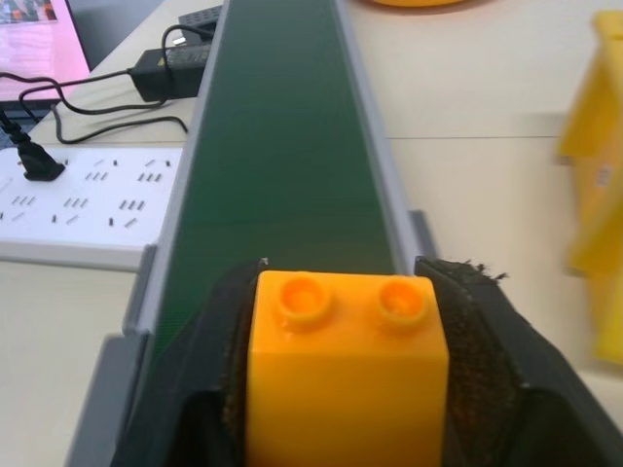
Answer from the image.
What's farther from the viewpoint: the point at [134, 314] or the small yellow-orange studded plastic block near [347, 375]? the point at [134, 314]
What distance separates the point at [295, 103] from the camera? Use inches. 8.3 in
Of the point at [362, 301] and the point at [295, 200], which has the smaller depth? the point at [362, 301]
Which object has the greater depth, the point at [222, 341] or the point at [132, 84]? the point at [132, 84]
